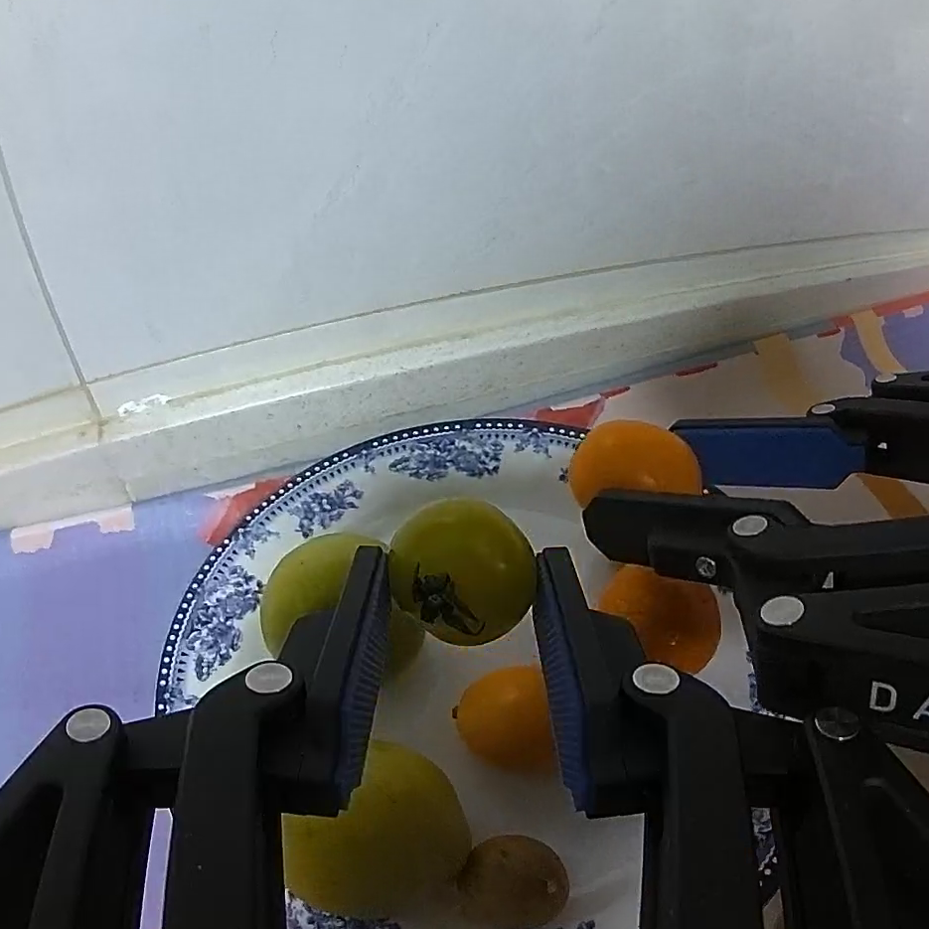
Which side of the frame, right or left, would you cut away to lose the green fruit at pixel (459,561) while keeping the large orange at pixel (675,615)?
left

If a torch held at the camera lights two identical objects, which ends up lit more strongly, the large orange at pixel (675,615) or the green fruit at pixel (459,561)?
the green fruit

If the green fruit at pixel (459,561) were pushed straight toward the large orange at pixel (675,615), which way would it move from the camera's view, left or right?
right

